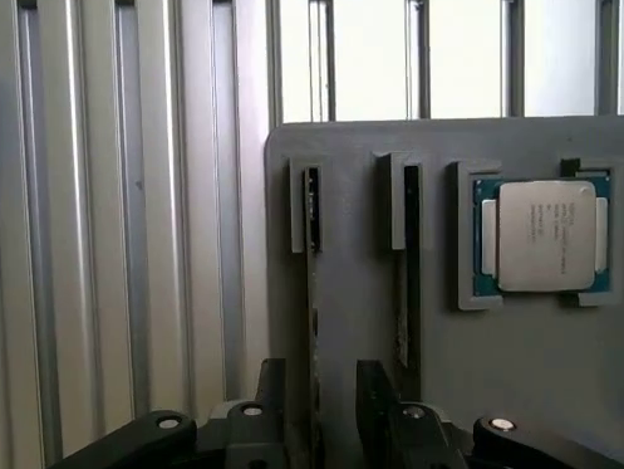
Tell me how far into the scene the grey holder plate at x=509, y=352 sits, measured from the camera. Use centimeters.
21.0 centimeters
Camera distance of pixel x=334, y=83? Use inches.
8.2 inches
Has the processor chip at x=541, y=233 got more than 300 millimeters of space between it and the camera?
no
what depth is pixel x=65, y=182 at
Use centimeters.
20.3 centimeters
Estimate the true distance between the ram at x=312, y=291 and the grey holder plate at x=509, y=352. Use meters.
0.093 meters
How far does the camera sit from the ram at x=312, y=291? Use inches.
7.0 inches
